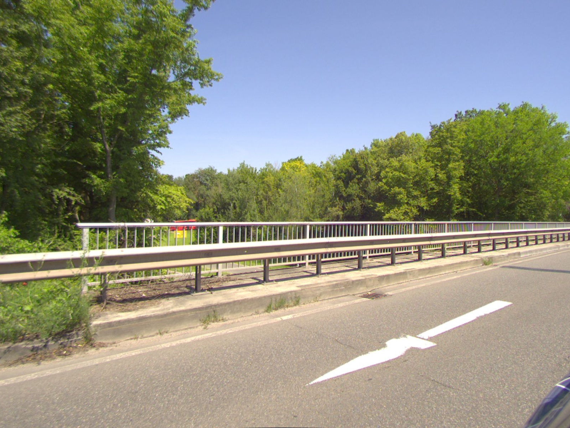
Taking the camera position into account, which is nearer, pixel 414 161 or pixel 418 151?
pixel 414 161

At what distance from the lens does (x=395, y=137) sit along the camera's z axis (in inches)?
1703

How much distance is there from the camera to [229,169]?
71.8 m

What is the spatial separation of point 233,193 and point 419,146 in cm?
3859

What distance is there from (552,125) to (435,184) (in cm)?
1342

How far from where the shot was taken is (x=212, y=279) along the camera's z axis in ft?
127

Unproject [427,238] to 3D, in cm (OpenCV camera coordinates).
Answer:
(373, 61, 932)

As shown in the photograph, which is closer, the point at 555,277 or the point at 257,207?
the point at 555,277

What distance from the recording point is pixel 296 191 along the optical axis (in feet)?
161

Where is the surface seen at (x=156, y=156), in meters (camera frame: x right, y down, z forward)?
(-6.00, -2.56, 16.40)

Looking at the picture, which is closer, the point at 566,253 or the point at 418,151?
the point at 566,253

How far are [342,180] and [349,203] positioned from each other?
6.66m

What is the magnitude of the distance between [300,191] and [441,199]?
17.6 m

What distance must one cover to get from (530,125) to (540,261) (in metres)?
32.3

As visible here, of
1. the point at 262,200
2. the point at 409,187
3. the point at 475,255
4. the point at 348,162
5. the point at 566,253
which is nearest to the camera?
the point at 475,255

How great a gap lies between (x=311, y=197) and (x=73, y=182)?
110 feet

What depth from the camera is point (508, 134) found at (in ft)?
139

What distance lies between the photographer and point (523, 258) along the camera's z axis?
12158 millimetres

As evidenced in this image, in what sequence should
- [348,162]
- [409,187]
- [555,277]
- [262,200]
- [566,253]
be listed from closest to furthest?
[555,277], [566,253], [409,187], [348,162], [262,200]

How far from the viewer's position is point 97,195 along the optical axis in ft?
48.7

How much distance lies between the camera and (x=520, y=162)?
39714 millimetres

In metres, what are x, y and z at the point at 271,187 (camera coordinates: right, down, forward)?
(-2.50, -4.52, 63.64)

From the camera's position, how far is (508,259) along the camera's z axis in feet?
38.9
